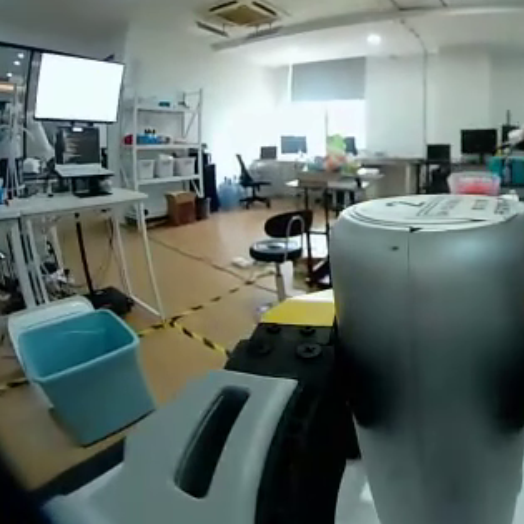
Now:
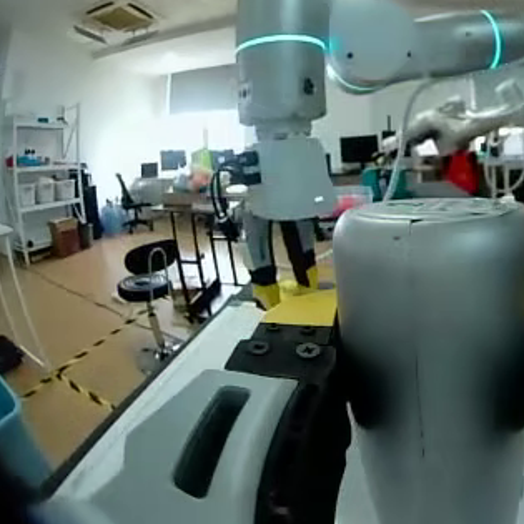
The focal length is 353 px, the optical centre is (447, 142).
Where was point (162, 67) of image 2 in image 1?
[285, 59]
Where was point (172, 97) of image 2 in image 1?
[293, 86]
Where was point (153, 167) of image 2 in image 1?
[272, 150]
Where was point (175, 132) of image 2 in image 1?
[295, 119]
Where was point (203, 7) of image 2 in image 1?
[328, 6]
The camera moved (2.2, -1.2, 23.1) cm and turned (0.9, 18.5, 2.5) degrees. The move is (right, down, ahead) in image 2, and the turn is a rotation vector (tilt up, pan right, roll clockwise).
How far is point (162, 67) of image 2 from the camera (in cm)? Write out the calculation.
Match in image 1: (285, 59)
Lens distortion: too large to triangulate
Depth ≈ 397.8 cm
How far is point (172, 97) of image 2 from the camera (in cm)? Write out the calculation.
Match in image 1: (293, 86)
Lens distortion: too large to triangulate
Depth ≈ 408.7 cm
